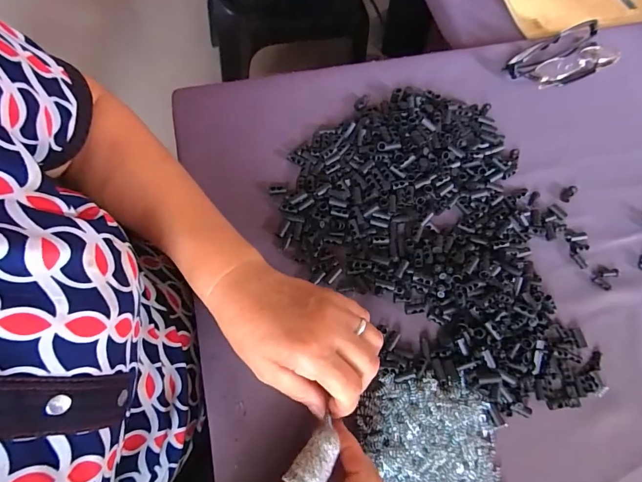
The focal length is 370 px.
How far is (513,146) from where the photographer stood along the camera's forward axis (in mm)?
413

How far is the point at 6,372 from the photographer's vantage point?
0.180 meters

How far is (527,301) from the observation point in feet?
1.086

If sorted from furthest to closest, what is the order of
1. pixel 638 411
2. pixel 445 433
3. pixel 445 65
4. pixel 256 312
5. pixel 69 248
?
1. pixel 445 65
2. pixel 638 411
3. pixel 445 433
4. pixel 256 312
5. pixel 69 248

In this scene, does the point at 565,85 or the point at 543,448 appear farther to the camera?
the point at 565,85

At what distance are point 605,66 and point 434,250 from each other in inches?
13.48

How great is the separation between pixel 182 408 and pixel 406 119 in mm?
346

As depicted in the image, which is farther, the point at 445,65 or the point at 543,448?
the point at 445,65

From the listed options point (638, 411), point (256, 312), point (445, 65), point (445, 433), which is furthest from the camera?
point (445, 65)

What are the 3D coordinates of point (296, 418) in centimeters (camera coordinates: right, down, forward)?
(-2.0, 14.6, 30.6)

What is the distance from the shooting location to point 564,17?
20.34 inches

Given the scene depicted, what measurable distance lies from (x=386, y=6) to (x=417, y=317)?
0.776m

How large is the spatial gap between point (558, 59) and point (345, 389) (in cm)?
46.7

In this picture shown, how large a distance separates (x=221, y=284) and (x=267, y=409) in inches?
4.76

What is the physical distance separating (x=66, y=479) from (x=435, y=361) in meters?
0.267

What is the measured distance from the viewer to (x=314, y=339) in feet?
0.789

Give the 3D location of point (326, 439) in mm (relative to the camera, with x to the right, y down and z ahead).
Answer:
(4, 133, 250)

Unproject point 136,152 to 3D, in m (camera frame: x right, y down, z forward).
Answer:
(-0.150, -0.072, 0.303)

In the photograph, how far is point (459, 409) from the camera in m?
0.303

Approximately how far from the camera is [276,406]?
312 millimetres

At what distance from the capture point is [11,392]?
0.592ft

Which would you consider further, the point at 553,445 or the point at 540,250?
the point at 540,250

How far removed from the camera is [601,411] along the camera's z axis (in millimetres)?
323
